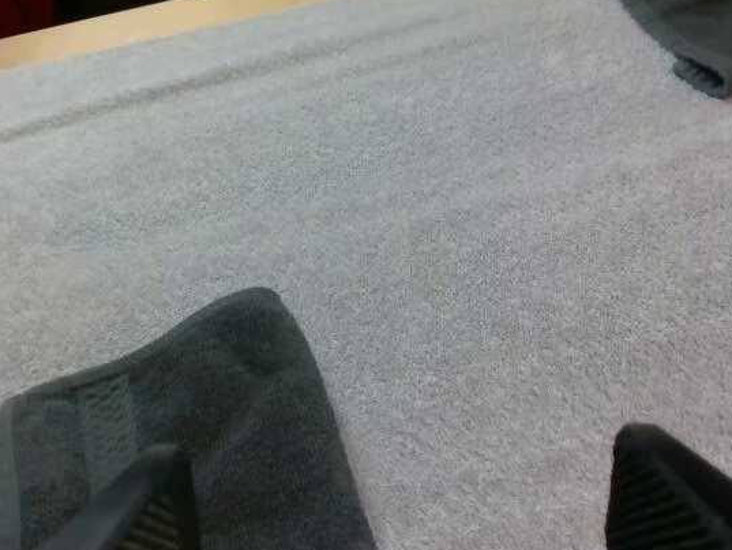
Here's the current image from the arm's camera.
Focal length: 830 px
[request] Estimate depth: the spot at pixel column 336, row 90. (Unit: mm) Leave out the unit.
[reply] 558
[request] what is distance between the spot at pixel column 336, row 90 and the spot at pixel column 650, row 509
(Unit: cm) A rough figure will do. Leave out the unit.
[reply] 49
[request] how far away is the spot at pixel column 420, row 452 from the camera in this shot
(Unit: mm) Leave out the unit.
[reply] 362
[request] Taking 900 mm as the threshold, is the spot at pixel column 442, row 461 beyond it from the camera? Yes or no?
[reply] no
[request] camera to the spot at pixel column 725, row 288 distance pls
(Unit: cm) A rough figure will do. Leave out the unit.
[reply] 40
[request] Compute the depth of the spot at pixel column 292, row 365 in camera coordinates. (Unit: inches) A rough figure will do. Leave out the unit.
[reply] 15
